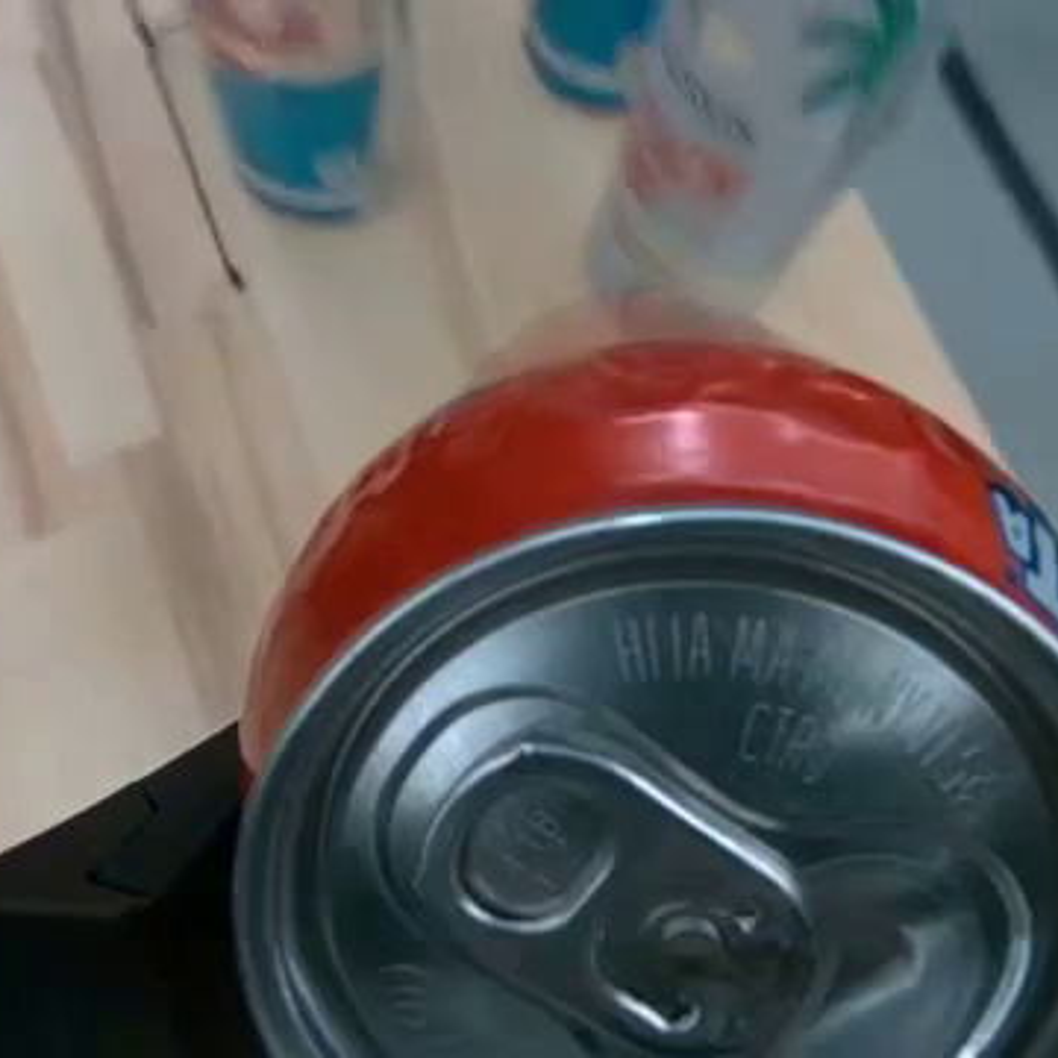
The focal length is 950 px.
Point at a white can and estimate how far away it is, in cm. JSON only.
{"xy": [774, 83], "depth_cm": 17.8}
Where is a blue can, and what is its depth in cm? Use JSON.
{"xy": [295, 57], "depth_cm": 21.1}
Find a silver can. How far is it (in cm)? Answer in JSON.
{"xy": [706, 797], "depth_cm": 6.6}
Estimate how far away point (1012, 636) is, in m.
0.064
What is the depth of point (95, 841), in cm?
6.4
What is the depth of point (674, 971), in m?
0.068
